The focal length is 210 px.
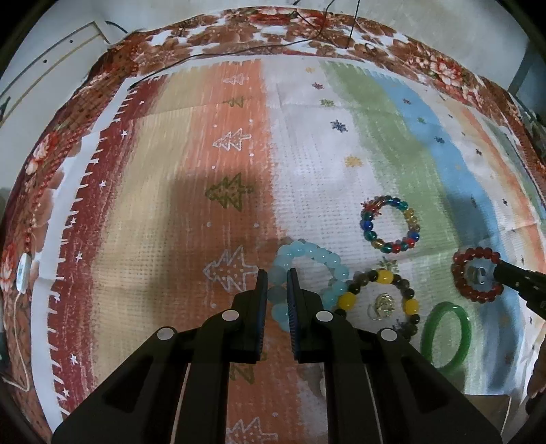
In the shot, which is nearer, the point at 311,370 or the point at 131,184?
the point at 311,370

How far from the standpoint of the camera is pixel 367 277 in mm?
156

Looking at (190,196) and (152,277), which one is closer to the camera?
(152,277)

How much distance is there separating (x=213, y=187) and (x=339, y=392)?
0.18 m

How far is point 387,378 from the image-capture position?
4.7cm

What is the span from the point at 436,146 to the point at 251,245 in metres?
0.32

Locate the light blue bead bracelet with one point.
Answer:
(321, 256)

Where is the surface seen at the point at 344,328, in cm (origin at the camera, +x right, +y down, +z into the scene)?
(2.6, 3.9, 7.0)

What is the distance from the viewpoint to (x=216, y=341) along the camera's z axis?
0.207ft

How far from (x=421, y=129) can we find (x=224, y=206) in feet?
1.07

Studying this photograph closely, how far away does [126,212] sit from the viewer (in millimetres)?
171

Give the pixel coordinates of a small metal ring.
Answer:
[381,305]

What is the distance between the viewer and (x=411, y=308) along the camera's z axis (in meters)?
0.14

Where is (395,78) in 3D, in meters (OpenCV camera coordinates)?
(0.283, -0.351, 0.347)

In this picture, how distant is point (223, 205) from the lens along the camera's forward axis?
0.18 m

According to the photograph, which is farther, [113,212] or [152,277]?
[113,212]

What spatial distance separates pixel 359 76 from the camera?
31.6cm

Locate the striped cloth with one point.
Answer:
(222, 205)

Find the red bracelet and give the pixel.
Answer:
(476,275)

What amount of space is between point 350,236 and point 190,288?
137 millimetres

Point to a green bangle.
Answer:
(447,336)

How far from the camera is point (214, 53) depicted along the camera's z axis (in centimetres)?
33.9

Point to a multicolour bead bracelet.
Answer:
(391, 224)
